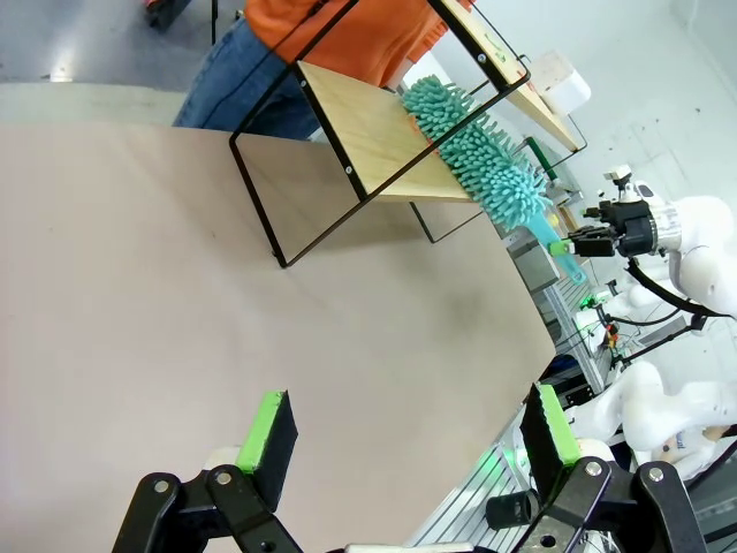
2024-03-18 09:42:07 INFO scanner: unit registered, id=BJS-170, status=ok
distance from camera to the shelf at [369, 131] in inches? Digits only.
=> 18.9
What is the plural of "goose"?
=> Geese
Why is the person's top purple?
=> It isn't purple; it's orange.
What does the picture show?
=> A tilted view from a gripper shows a tabletop with a black-framed wooden shelf holding a teal duster, a person in orange beside it, and white robot arms on the right.
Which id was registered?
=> The registered id was BJS-170.
How far is the duster at [478, 156] from me, looking through this camera in inches? Digits only.
=> 22.4
